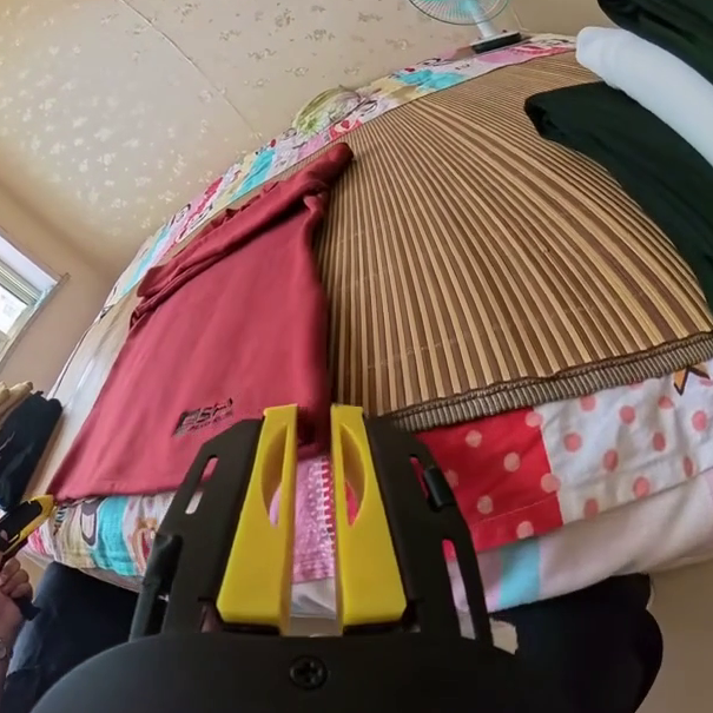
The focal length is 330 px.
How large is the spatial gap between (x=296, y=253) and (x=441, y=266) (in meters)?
0.192

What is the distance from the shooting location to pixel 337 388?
0.752 ft

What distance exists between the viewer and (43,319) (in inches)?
57.38

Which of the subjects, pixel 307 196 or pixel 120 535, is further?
pixel 307 196

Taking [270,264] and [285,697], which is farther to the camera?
[270,264]

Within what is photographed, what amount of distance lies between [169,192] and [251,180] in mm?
990

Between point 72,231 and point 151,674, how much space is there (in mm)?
2753

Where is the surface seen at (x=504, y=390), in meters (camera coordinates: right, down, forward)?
(0.080, 0.016, 0.168)

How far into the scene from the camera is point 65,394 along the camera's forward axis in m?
0.869

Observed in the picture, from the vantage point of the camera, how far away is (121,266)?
2.007 metres

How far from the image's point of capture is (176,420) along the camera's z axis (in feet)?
1.022

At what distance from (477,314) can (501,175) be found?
0.751 feet

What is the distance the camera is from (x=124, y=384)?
0.465 meters

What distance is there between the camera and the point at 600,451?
12.9 cm

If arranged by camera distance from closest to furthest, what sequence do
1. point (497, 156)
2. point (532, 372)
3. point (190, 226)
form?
1. point (532, 372)
2. point (497, 156)
3. point (190, 226)

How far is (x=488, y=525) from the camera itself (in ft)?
0.445

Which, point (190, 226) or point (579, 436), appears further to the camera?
point (190, 226)

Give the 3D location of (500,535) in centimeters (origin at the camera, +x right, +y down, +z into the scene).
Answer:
(6.9, 7.8, 13.1)

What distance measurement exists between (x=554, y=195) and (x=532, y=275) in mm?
127

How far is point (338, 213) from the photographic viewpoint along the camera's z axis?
461mm

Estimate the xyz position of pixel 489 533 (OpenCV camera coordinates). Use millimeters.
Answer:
(65, 78, 133)

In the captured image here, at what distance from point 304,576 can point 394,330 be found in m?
0.180

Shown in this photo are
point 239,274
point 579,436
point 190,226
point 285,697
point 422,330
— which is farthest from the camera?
point 190,226
